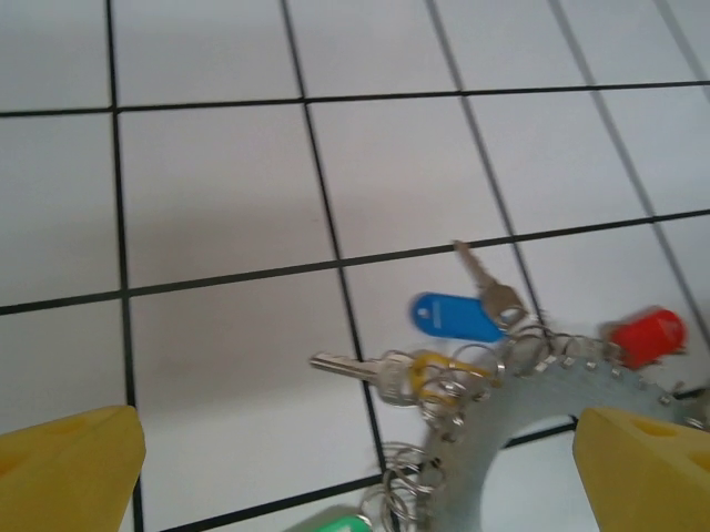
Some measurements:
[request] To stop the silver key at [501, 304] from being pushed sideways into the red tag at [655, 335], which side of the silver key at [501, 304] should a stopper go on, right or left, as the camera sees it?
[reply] right
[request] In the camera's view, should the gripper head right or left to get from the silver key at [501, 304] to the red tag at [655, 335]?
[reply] right
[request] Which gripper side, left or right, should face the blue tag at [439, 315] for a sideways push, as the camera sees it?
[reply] right
